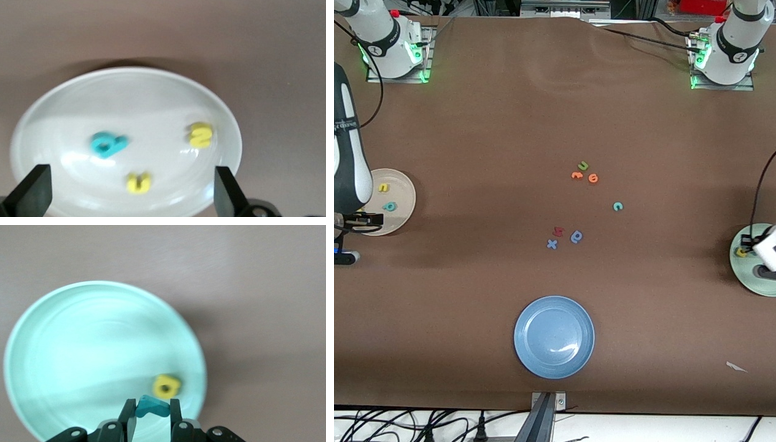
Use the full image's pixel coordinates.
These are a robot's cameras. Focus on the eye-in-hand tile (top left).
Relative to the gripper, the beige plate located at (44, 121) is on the left.
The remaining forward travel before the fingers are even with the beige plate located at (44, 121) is 0.071 meters.
